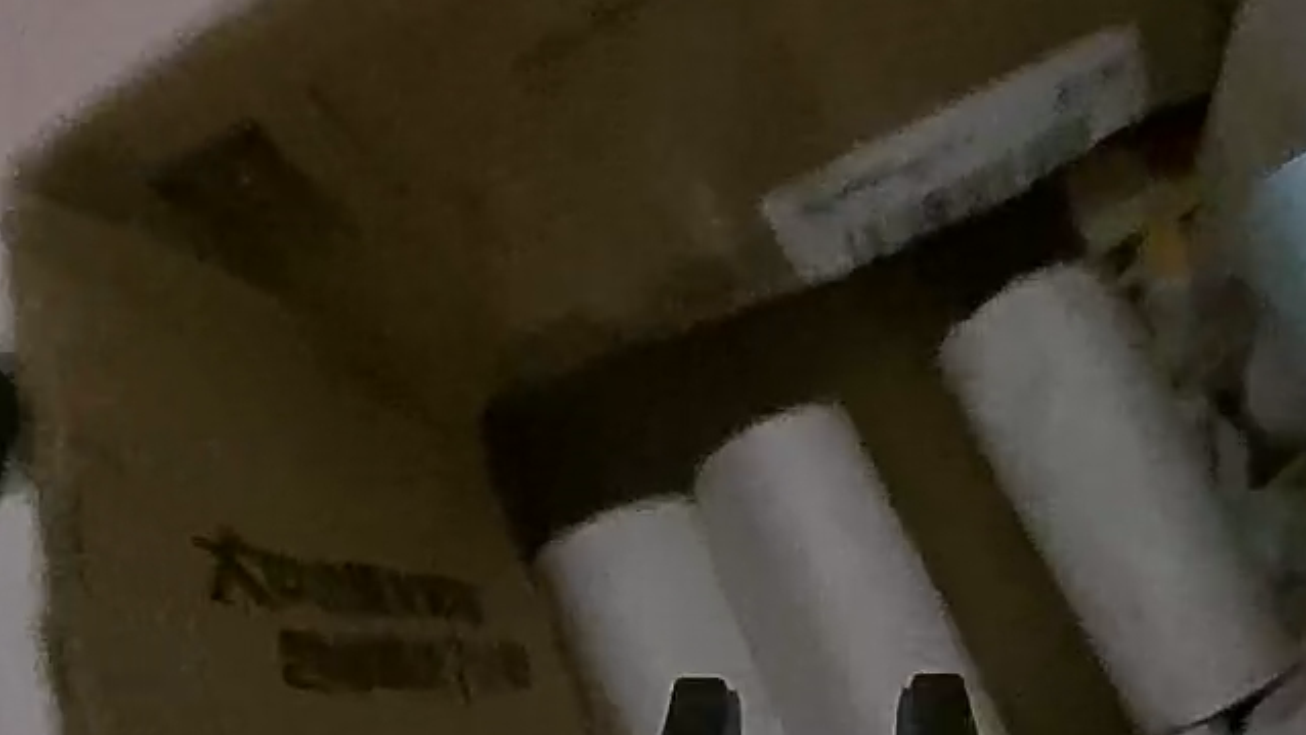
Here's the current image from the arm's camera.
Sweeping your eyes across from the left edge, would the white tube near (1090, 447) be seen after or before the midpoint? after
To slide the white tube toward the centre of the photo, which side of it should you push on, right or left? right
